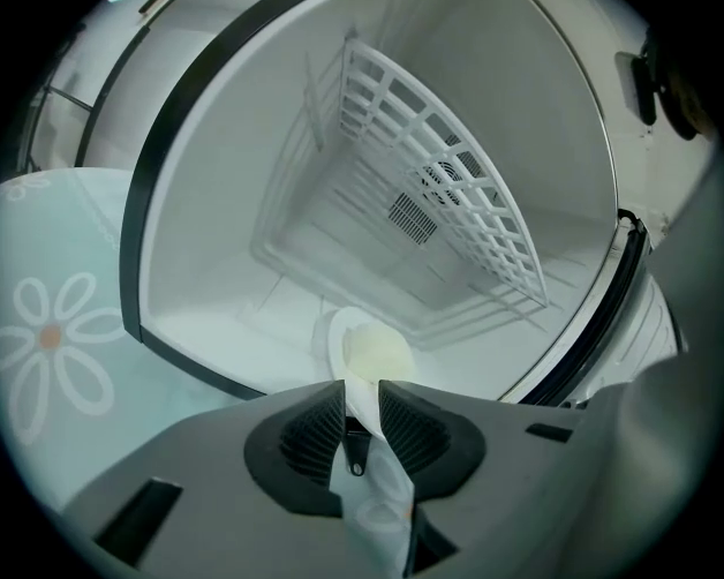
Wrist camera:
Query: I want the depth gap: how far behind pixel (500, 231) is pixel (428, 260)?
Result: 161 millimetres
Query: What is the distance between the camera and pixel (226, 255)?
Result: 141 millimetres
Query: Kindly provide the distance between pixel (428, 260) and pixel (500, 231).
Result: 163 millimetres
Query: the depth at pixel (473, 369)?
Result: 235 millimetres
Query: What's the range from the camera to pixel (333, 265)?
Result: 283 millimetres
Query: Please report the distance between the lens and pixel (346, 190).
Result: 238 millimetres
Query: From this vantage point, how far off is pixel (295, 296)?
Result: 205 millimetres
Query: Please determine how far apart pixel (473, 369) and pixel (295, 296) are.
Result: 287 millimetres
